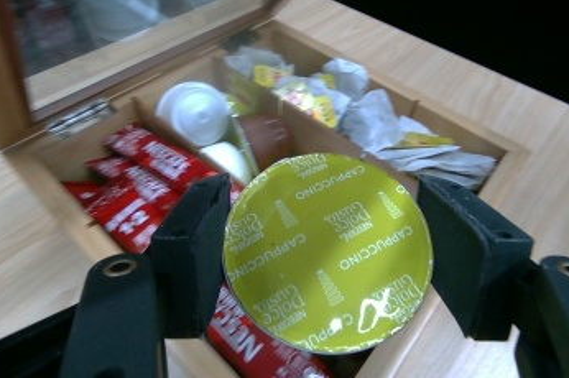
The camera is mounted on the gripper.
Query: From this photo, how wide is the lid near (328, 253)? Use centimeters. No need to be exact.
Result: Approximately 5cm.
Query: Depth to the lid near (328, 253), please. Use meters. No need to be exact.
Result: Approximately 0.08m.
